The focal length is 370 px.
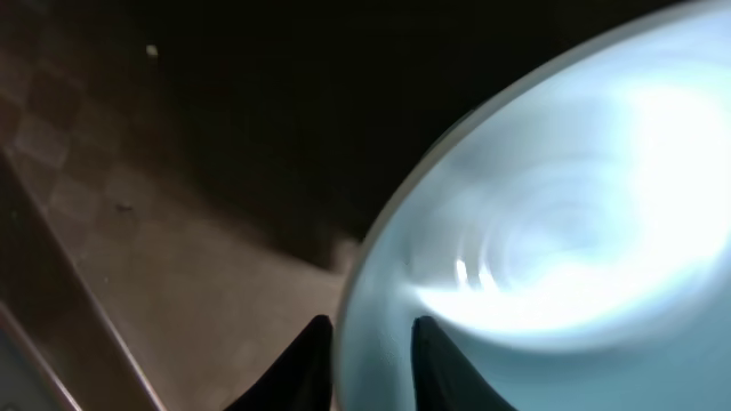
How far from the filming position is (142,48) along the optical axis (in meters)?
0.088

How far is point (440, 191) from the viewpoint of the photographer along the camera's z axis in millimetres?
91

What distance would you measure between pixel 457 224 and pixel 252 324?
73mm

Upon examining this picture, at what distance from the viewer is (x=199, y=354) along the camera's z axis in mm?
124

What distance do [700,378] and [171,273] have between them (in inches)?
6.16

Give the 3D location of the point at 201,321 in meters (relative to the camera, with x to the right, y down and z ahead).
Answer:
(-0.054, 0.037, 0.119)

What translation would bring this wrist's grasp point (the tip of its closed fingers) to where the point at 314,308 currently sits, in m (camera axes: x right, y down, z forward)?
(-0.016, -0.002, 0.020)

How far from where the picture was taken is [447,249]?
0.096m

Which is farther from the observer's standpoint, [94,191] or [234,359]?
[234,359]

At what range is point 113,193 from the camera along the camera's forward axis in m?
0.103

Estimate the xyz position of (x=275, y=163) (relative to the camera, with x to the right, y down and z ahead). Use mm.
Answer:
(-25, -11, 98)

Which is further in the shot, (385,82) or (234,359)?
(234,359)

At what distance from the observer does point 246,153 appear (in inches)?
3.83

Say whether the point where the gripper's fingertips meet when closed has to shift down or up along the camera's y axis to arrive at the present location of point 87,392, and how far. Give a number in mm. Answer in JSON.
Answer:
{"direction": "down", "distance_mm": 30}

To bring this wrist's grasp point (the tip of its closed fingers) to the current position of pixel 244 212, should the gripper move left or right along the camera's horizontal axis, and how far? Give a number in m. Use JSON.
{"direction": "left", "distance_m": 0.034}

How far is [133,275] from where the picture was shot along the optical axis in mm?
113

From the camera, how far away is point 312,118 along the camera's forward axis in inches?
3.67

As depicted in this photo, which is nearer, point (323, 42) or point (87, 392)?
point (323, 42)

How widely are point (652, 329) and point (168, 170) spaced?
14.1 centimetres

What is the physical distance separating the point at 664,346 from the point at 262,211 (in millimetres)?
119

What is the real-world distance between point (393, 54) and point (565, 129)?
0.044 metres

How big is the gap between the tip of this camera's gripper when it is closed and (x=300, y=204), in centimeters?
3.9

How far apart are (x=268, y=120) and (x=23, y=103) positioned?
0.063 m

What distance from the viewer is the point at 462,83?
89mm

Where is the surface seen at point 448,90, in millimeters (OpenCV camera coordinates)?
(19, -28, 89)
